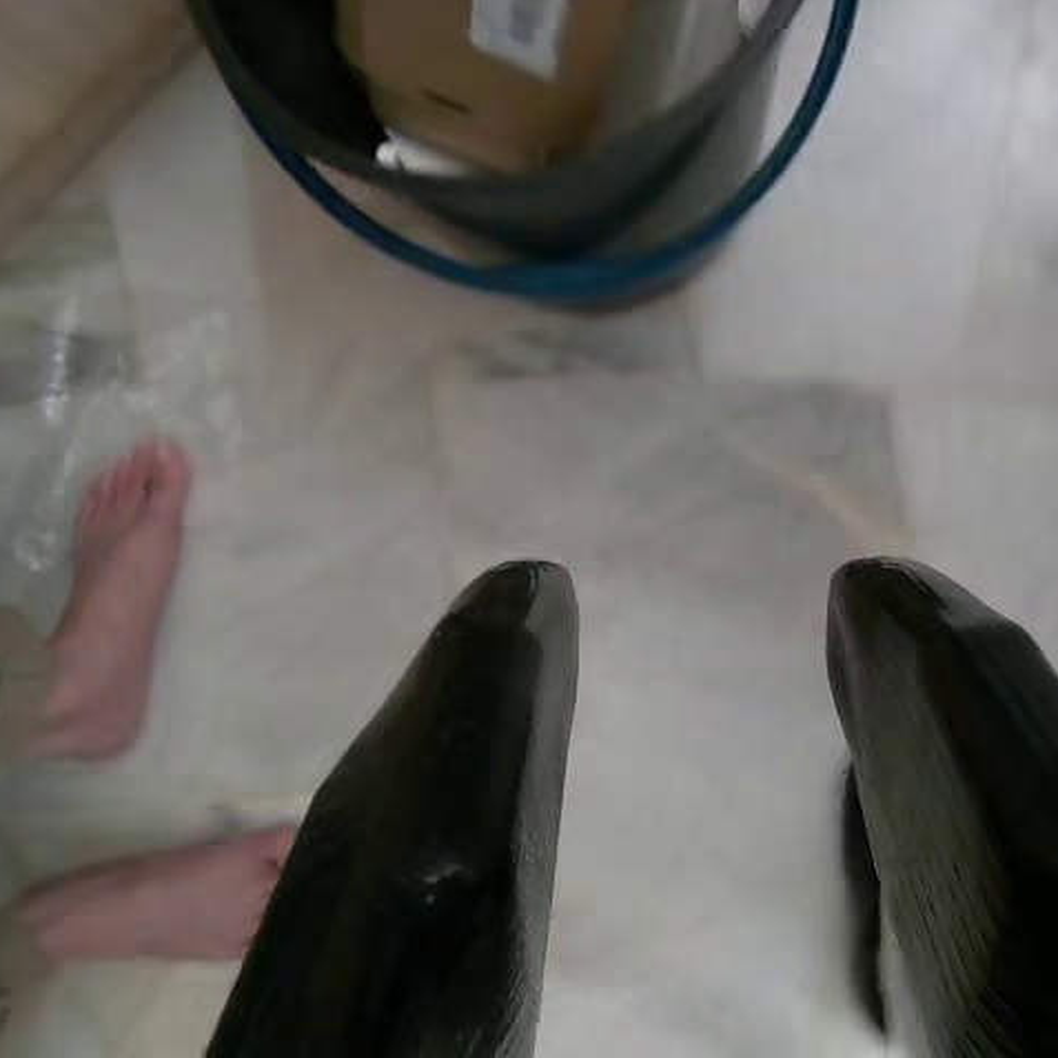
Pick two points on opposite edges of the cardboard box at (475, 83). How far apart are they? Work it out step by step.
Real size ≈ 13.5 cm
Endpoints: (369, 83), (608, 83)
Size in the image = 608 - 369 = 239 px
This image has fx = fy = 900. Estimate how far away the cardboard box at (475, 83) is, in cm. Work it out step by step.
Distance = focal length · real size / size in the image = 900 · 13.5 / 239 = 50.8 cm
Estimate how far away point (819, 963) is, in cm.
57.9
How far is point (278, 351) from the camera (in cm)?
68.8
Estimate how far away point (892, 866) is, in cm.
8.3
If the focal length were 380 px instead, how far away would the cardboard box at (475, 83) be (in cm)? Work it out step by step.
Distance = focal length · real size / size in the image = 380 · 13.5 / 239 = 21.5 cm
